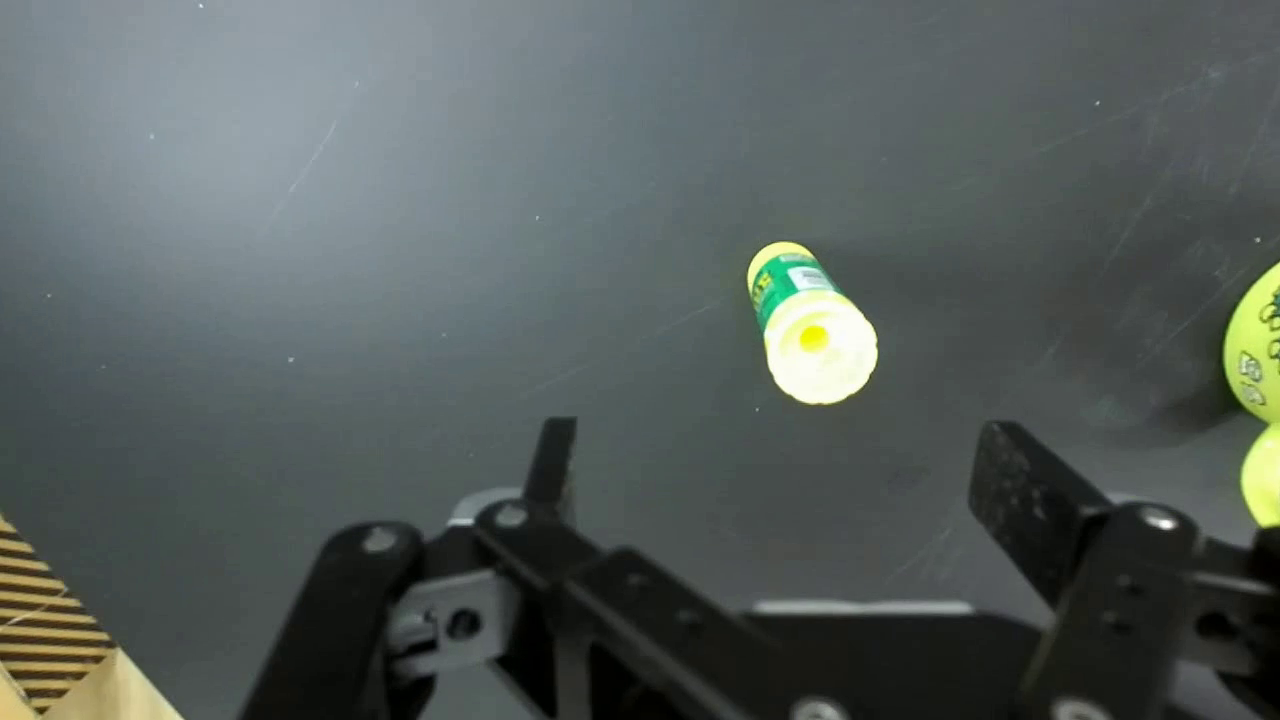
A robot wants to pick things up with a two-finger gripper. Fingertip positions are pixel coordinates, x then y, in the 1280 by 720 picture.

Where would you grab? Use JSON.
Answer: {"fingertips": [[735, 360], [883, 287]]}

